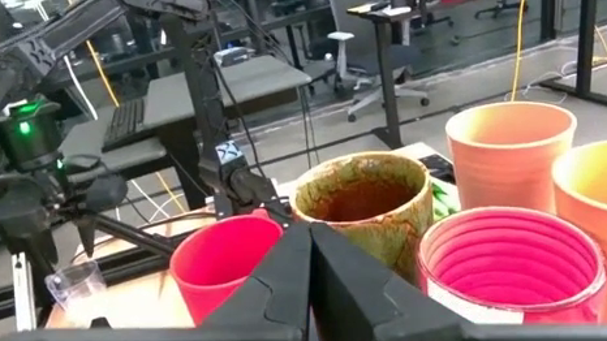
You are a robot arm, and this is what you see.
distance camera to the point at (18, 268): 639 mm.
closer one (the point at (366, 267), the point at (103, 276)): The point at (366, 267).
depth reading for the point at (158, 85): 1510 mm.
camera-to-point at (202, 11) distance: 601 mm.
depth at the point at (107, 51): 3345 mm.
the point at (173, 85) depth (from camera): 1445 mm.
